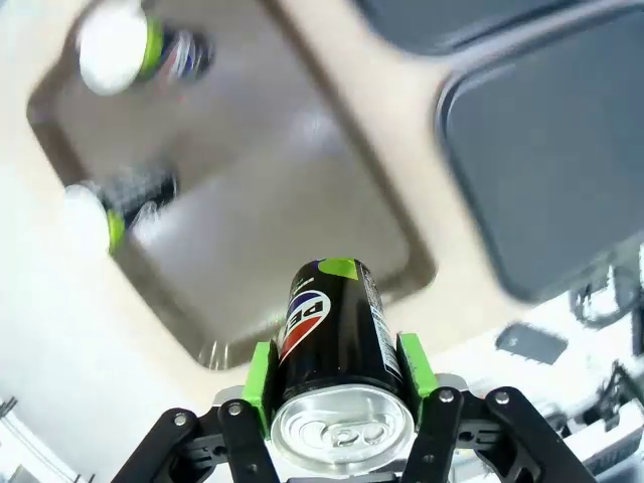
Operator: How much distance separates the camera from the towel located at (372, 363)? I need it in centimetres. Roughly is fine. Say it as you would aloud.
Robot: no towel in view
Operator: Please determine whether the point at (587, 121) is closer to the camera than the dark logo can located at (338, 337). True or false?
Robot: false
